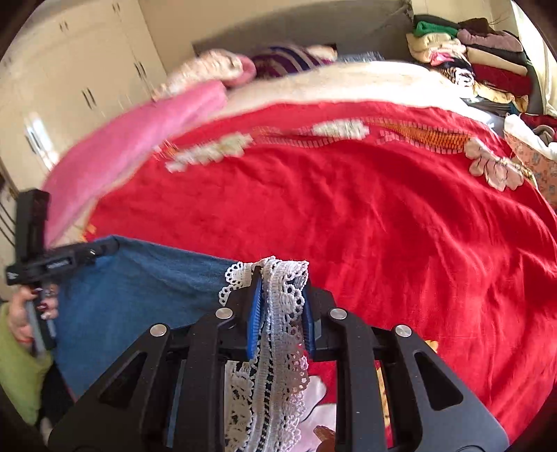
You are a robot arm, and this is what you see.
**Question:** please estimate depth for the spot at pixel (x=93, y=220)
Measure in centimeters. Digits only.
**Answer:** 36.8

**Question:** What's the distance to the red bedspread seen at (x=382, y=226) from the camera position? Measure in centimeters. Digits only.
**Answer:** 17.6

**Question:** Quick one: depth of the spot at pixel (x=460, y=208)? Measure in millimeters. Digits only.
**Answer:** 141

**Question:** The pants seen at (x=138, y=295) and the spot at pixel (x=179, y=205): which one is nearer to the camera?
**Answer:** pants seen at (x=138, y=295)

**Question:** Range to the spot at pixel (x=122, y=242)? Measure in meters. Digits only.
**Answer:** 0.226

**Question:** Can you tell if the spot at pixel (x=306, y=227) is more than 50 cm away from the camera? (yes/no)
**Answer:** No

